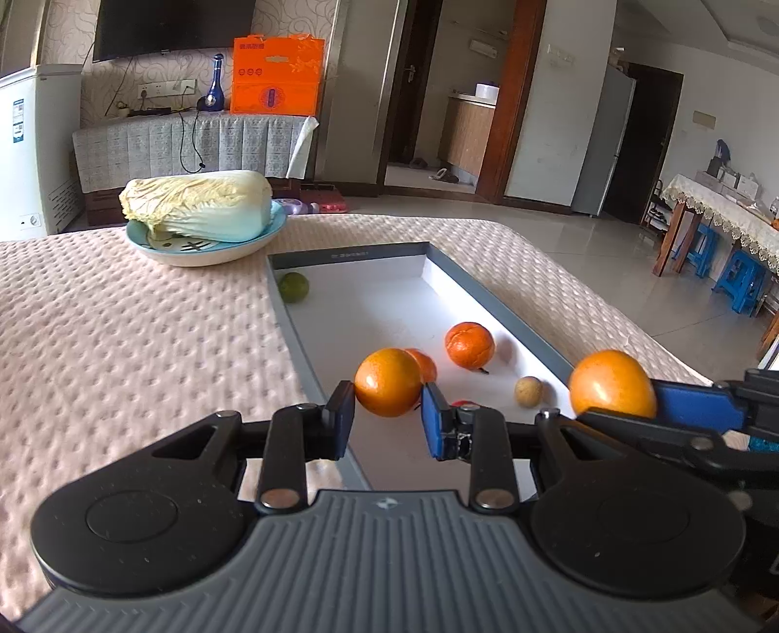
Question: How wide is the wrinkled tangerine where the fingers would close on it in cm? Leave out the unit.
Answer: 4.1

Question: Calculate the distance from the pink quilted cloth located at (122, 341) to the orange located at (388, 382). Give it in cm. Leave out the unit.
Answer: 24.2

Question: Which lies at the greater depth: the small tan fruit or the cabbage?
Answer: cabbage

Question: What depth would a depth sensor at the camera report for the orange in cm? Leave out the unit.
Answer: 14.7

